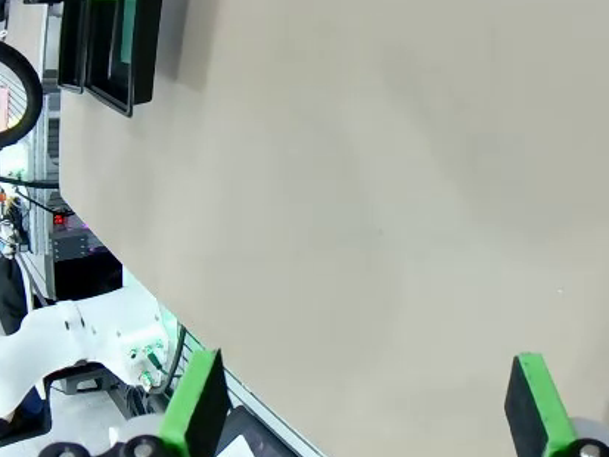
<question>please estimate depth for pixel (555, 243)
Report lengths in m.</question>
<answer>0.244 m</answer>
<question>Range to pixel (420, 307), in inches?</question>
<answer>12.4 in</answer>
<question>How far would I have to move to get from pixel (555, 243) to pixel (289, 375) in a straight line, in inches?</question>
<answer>10.1 in</answer>
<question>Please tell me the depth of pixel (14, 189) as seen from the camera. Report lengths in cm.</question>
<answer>181.2 cm</answer>
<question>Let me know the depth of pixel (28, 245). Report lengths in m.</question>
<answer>1.902 m</answer>
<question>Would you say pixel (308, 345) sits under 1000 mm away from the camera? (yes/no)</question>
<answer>yes</answer>
